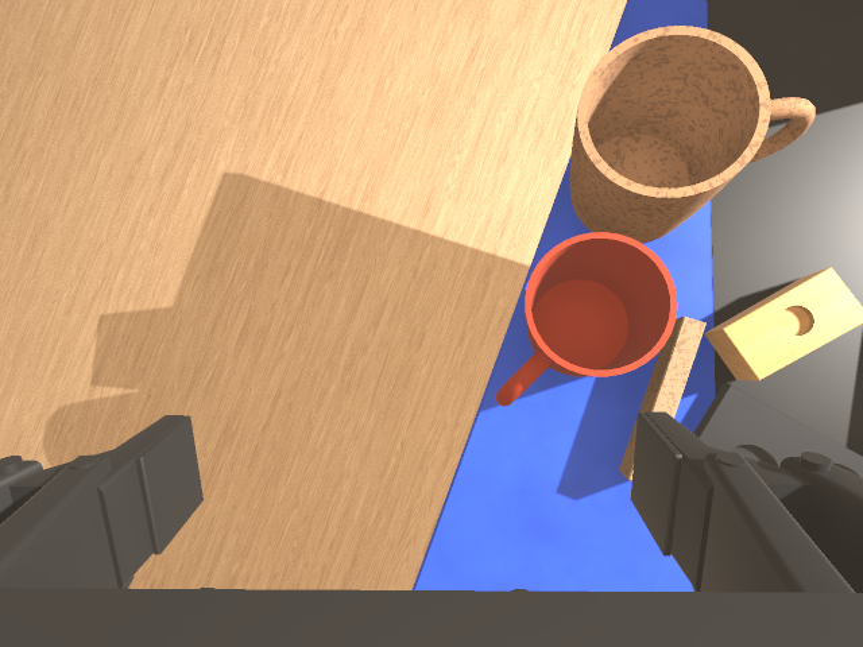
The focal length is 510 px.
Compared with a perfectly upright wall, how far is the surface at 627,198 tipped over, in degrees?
about 0 degrees
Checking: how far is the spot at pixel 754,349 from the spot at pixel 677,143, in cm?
about 14.2 cm
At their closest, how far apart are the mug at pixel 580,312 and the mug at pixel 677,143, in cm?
about 2.4 cm
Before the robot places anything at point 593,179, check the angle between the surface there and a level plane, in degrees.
about 90 degrees
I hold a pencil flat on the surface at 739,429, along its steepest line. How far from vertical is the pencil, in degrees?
about 90 degrees
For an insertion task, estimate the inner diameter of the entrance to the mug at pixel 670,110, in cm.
about 7.8 cm
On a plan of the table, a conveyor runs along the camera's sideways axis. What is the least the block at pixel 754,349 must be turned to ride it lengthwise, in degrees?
about 30 degrees
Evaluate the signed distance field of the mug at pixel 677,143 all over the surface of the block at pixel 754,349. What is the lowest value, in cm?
about 6.5 cm
